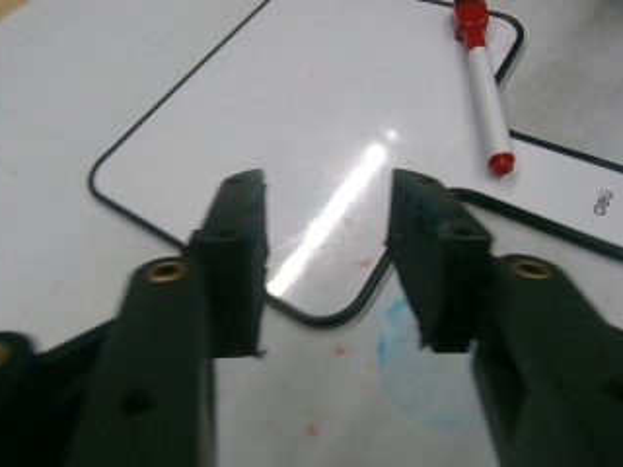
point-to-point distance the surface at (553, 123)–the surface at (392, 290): 115 mm
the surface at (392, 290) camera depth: 167 mm
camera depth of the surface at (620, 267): 159 mm
